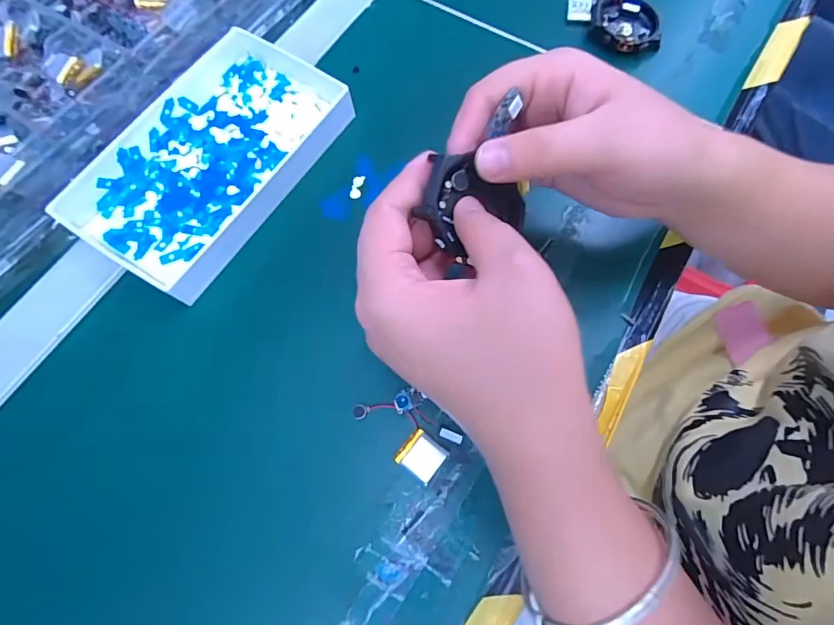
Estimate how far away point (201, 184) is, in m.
0.28
